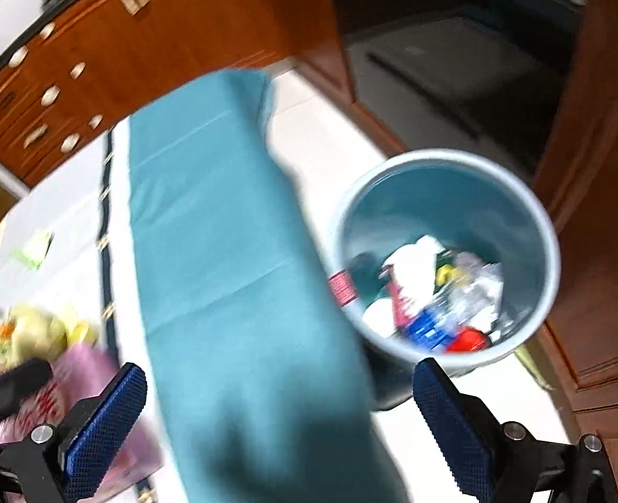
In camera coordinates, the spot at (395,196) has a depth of 37.9 centimetres.
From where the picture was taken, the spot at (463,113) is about 46.8 centimetres away.
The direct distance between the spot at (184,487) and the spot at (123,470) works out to 4.9 centimetres.
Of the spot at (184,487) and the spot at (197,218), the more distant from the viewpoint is the spot at (197,218).
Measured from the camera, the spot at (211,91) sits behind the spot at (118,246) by 10.6 centimetres.
